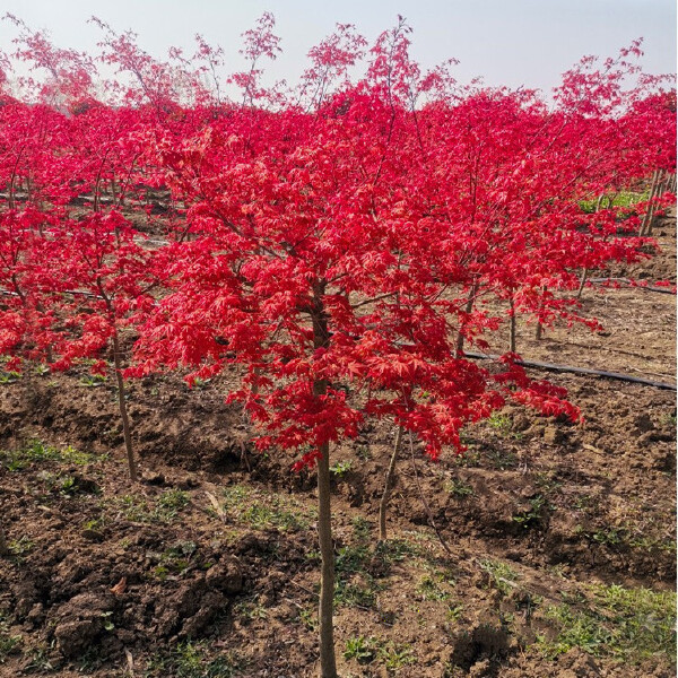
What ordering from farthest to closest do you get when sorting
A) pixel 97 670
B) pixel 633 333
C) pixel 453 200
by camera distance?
pixel 633 333, pixel 453 200, pixel 97 670

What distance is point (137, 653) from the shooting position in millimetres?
4832

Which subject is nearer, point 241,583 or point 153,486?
point 241,583

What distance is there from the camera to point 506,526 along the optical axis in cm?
688

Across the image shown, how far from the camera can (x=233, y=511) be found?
6.79m

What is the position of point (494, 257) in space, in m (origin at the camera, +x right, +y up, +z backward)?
(1.69, 0.89, -5.64)

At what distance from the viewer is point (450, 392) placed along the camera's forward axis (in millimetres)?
4195

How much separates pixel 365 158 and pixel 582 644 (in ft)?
18.4

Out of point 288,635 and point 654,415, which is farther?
point 654,415

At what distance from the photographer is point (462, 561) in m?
6.29

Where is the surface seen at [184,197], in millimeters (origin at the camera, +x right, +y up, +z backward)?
(-1339, 1231, -4496)

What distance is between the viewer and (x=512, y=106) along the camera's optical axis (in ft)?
41.5

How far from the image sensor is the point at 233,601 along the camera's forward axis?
5.46 metres

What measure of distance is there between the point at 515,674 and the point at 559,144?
10.3m

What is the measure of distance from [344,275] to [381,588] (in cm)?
367

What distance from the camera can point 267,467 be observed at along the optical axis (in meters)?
7.88

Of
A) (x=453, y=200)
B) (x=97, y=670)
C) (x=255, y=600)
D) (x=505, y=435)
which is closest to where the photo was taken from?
(x=97, y=670)

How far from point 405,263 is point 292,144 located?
564 centimetres

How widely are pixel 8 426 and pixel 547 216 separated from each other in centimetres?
877

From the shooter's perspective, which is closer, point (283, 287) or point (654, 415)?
point (283, 287)

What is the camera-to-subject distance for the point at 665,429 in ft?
26.8

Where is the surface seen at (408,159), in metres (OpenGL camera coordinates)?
(1.05, 2.71, -7.85)

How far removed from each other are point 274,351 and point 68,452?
5.32m
